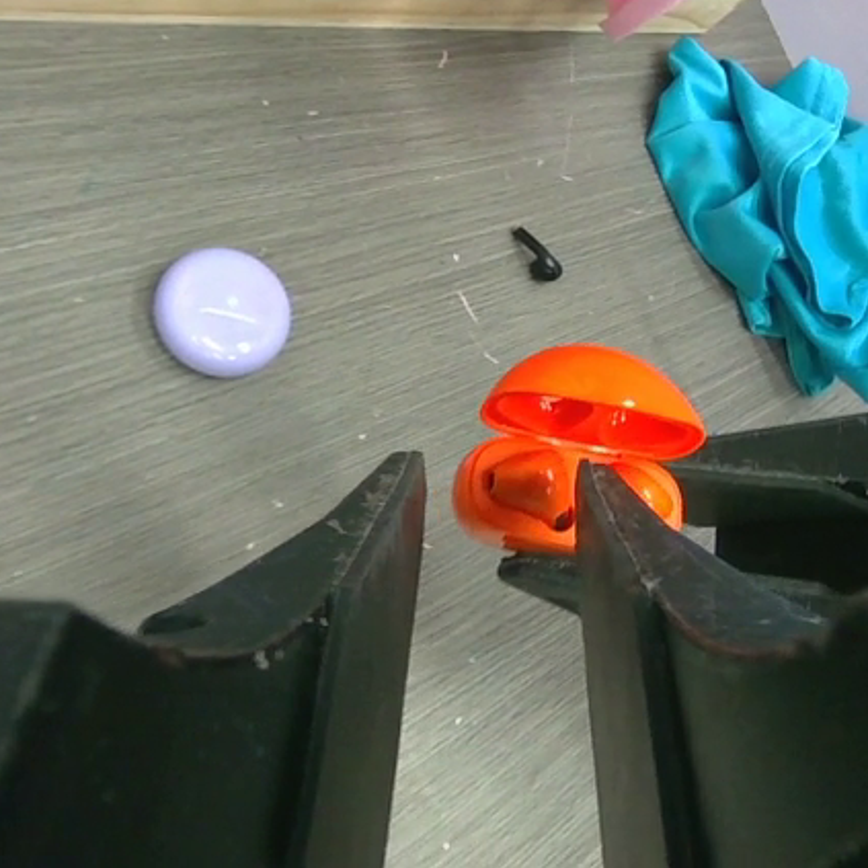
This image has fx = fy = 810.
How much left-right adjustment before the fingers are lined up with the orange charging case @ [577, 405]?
Right 1.6 centimetres.
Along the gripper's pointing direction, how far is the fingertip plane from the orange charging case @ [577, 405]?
1.8 centimetres.
